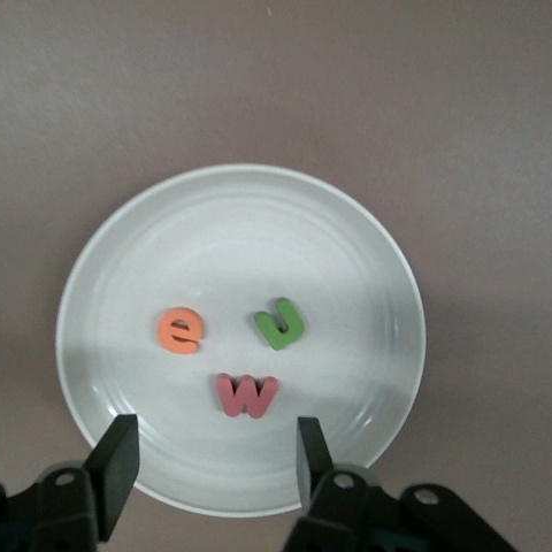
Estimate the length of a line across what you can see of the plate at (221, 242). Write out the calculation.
Actual size ≈ 19.8 cm
Edge pixels: (80, 430), (397, 247)
Size in the image = √((397 − 80)² + (430 − 247)²) = 366 px
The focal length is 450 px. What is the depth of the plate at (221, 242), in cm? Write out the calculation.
Depth = focal length × actual size ÷ size in the image = 450 × 19.8 ÷ 366 = 24.3 cm
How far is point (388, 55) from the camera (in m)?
0.24
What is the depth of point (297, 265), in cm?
25.2
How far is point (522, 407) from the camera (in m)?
0.28
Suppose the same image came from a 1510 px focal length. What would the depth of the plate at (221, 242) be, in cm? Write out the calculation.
Depth = focal length × actual size ÷ size in the image = 1510 × 19.8 ÷ 366 = 81.7 cm
